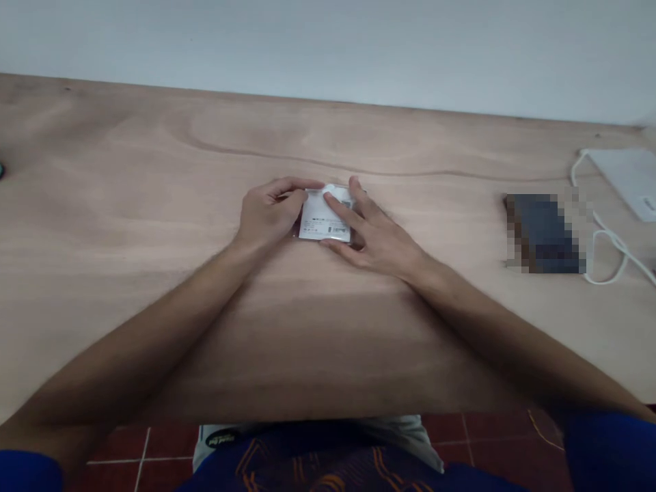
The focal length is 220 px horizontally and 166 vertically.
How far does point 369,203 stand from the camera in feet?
0.869

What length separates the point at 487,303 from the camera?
25.1 centimetres

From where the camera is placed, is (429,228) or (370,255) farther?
(429,228)

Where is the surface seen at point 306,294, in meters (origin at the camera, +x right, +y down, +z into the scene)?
(-0.027, 0.079, 0.263)

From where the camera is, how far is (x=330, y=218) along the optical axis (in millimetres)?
278

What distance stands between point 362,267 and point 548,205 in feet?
1.121

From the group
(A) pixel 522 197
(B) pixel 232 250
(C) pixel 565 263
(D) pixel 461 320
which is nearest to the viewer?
(B) pixel 232 250

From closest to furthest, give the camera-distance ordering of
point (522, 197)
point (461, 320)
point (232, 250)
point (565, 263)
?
point (232, 250)
point (461, 320)
point (565, 263)
point (522, 197)

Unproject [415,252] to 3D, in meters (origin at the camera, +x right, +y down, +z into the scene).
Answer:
(0.098, 0.010, 0.258)

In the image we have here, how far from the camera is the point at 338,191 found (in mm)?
280

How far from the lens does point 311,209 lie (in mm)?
274

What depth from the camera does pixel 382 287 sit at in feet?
0.933

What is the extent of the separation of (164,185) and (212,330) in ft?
0.851

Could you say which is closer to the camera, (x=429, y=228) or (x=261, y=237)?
(x=261, y=237)

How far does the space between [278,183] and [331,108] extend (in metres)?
0.278

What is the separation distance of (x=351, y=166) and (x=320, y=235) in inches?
6.54

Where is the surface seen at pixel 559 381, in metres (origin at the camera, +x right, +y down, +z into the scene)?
(0.228, 0.179, 0.238)

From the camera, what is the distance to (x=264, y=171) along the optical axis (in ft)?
1.024

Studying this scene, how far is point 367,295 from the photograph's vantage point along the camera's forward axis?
27.7 centimetres

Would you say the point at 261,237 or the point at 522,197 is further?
the point at 522,197

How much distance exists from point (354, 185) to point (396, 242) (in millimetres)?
107

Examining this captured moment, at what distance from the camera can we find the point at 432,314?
0.281 m

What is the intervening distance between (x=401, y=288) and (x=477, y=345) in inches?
4.18
